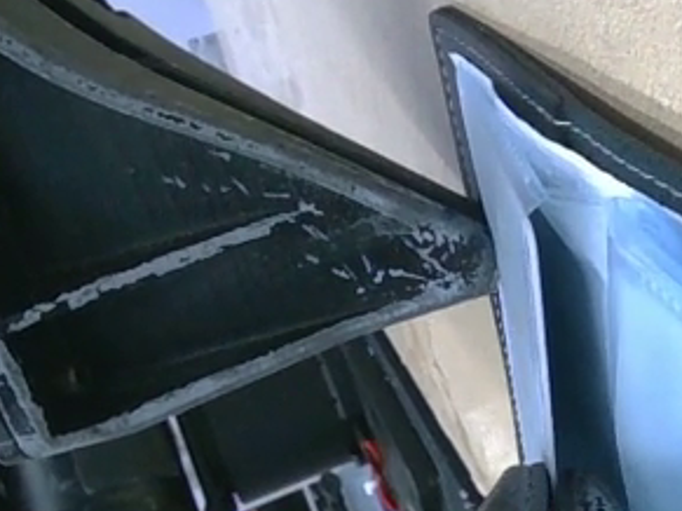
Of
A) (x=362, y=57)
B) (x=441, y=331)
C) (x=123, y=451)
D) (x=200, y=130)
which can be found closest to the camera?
(x=200, y=130)

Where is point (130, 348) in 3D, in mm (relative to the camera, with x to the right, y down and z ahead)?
(-34, 16, 183)

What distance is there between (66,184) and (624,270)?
0.098 metres

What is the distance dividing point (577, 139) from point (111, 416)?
9.5 centimetres

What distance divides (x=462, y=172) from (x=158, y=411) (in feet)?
0.220

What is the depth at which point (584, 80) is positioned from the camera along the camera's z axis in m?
0.129

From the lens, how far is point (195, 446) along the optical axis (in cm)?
41.6

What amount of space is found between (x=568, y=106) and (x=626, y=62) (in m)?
0.012

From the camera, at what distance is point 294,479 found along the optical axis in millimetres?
418

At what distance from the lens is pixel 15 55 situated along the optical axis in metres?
0.158

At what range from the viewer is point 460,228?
176mm

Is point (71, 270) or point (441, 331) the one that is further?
point (441, 331)

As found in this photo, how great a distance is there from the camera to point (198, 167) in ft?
0.568

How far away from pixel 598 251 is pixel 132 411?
0.092m

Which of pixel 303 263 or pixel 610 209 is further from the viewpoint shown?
pixel 303 263

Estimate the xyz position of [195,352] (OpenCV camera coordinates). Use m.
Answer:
(-0.024, 0.017, 0.184)

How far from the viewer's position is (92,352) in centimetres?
18.2

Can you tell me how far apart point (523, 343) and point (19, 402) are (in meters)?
0.081

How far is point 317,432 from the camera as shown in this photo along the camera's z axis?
1.376ft

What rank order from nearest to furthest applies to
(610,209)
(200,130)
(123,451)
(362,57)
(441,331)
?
(610,209)
(200,130)
(362,57)
(441,331)
(123,451)

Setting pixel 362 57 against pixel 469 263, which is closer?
pixel 469 263

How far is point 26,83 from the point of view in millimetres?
168

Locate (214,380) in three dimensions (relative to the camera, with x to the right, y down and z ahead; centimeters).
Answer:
(-2.0, 2.1, 17.8)
